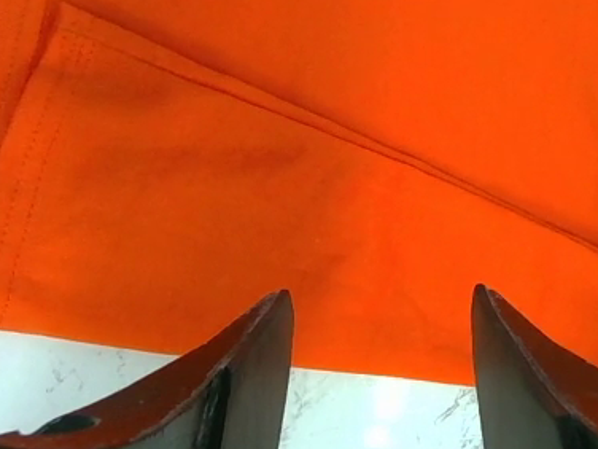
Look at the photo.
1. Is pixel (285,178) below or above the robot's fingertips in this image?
Above
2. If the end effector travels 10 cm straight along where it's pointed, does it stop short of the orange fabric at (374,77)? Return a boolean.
True
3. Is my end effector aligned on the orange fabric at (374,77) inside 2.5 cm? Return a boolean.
False
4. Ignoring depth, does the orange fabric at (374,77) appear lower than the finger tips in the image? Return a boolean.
False
